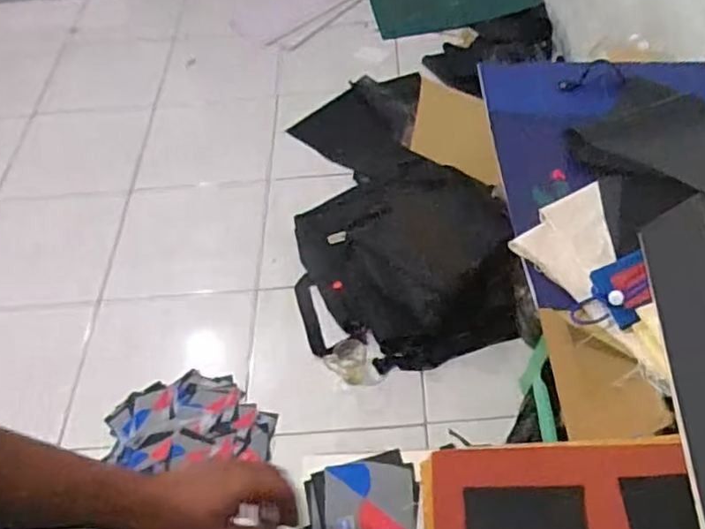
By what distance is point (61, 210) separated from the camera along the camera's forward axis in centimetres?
206.9

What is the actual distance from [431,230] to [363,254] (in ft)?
0.589

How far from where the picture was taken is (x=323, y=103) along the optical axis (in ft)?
6.712

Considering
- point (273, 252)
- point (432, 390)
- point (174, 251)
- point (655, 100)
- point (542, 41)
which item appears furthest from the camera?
point (542, 41)

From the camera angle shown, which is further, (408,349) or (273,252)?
(273,252)

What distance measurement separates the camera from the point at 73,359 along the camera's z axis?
1.738 metres

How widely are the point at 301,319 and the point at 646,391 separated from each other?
1.002 metres

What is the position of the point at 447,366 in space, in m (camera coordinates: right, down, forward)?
(0.217, 0.230, 1.471)

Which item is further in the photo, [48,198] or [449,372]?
[48,198]

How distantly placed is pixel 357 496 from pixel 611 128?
0.746m

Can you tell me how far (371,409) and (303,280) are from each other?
0.394 m

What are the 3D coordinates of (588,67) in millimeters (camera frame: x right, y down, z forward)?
(396, -330, 1077)

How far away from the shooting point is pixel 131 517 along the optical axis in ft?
1.657

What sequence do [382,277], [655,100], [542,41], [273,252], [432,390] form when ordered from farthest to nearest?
[542,41] → [273,252] → [382,277] → [432,390] → [655,100]

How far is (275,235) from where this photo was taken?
73.68 inches

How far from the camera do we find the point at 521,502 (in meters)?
0.534

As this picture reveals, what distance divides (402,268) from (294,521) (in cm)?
105.2

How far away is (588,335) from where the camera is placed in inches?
30.30

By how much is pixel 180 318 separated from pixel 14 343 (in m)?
0.412

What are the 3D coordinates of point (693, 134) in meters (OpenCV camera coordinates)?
(0.576, -0.219, 1.068)

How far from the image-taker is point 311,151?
1975 millimetres

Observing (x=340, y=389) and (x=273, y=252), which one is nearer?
(x=340, y=389)

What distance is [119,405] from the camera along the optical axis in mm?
1498
